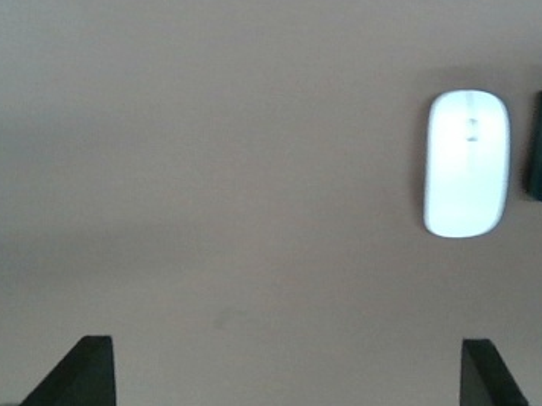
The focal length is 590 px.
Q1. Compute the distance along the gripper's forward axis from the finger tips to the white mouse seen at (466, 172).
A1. 261 mm.

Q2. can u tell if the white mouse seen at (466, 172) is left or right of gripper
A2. Right.

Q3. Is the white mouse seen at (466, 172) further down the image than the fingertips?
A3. No.

